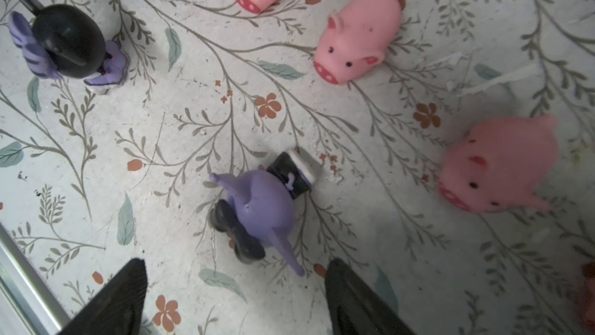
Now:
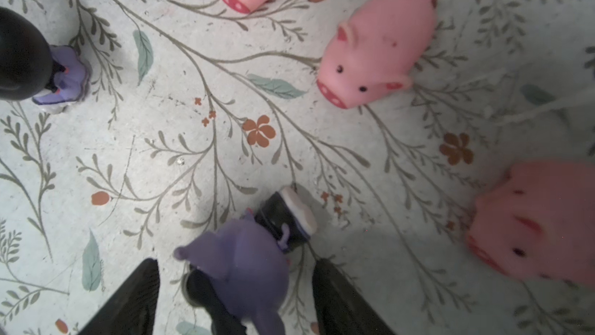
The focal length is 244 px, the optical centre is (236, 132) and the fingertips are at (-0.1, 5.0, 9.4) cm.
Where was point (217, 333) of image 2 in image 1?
[240, 247]
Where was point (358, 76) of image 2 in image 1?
[345, 54]
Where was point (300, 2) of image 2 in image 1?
[299, 4]
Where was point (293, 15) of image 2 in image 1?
[294, 14]
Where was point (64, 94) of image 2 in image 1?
[109, 78]
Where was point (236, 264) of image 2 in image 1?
[253, 195]
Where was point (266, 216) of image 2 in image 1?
[275, 168]
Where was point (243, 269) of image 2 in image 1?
[259, 198]
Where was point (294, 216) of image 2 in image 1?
[298, 167]
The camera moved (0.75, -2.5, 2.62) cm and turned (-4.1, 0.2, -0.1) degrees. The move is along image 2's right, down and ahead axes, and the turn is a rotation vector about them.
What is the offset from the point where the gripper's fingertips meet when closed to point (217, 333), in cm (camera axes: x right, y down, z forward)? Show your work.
Same point in image 1: (240, 247)
Lens distortion: small
Corrected for the turn = (240, 247) rotated by (4.1, -0.2, 0.1) degrees = (239, 226)
Disparity in y = 226 − 333 = -107 px
Pixels from centre = 226 − 132 = 94 px
Depth = (focal length × move down − pixels from centre × move ahead) ÷ disparity = (244 × (-2.5) − 94 × 2.62) ÷ (-107) = (-610 − 246.28) ÷ (-107) = -856.28 ÷ (-107) = 8.0 cm
Right of the camera ≈ -0.6 cm
Down from the camera ≈ 6.2 cm
From the fingertips = (right, down, depth) − fingertips = (-0.6, 6.2, 8.0) − (-0.1, 5.0, 9.4) = (-0.5, 1.2, -1.4) cm
Between the fingers? yes
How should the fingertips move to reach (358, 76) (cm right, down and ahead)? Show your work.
Same point in image 1: (345, 54)
Lens distortion: small
Corrected for the turn = (345, 54) rotated by (4.1, -0.2, 0.1) degrees = (347, 35)
Disparity in y = 35 − 76 = -41 px
Pixels from centre = 35 − 132 = -97 px
Depth = (focal length × move down − pixels from centre × move ahead) ÷ disparity = (244 × (-2.5) − (-97) × 2.62) ÷ (-41) = (-610 − (-254.14)) ÷ (-41) = -355.86 ÷ (-41) = 8.7 cm
Right of the camera = (x − centre x) × depth ÷ focal length = (358 − 236) × 8.7 ÷ 244 = 4.3 cm
Down from the camera = (y − centre y) × depth ÷ focal length = (76 − 132) × 8.7 ÷ 244 = -2.0 cm
From the fingertips = (right, down, depth) − fingertips = (4.3, -2.0, 8.7) − (-0.1, 5.0, 9.4) = (4.4, -7.0, -0.7) cm
Between the fingers? no
